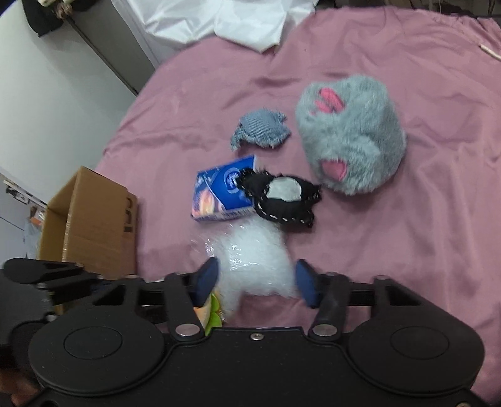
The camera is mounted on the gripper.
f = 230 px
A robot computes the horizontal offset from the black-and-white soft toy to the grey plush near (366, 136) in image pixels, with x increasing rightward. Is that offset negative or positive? positive
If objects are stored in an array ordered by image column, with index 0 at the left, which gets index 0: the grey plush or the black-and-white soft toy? the black-and-white soft toy
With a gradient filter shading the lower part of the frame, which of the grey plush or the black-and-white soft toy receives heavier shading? the black-and-white soft toy
